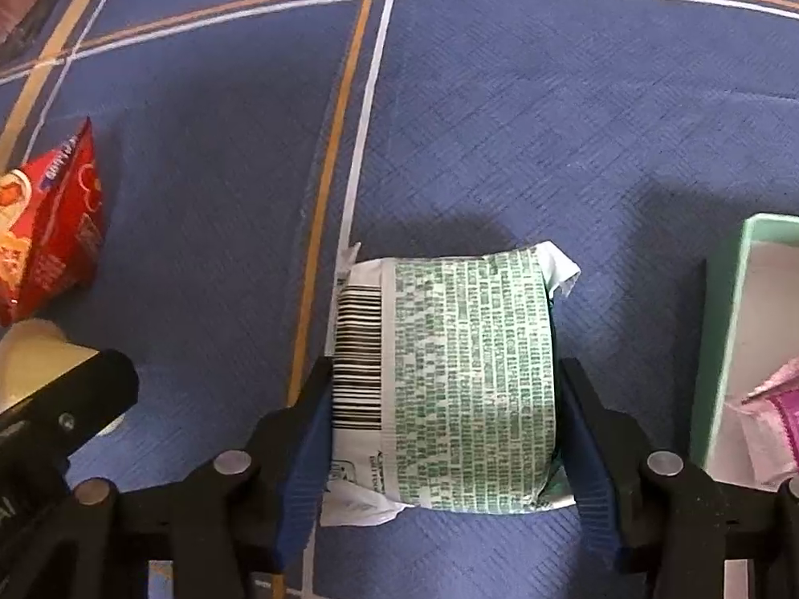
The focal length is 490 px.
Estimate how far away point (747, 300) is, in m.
0.124
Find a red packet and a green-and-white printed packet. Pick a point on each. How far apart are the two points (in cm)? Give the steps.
Red packet: at (34, 239), depth ~ 11.7 cm
Green-and-white printed packet: at (444, 348), depth ~ 10.5 cm
Offset in the image plane ~ 13.2 cm
Depth offset = 11.7 - 10.5 = 1.2 cm
Straight-line distance = sqrt(offset in the image plane**2 + depth offset**2) = sqrt(13.2**2 + 1.2**2) = 13.3 cm
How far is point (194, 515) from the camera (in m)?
0.061
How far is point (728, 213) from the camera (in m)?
0.138
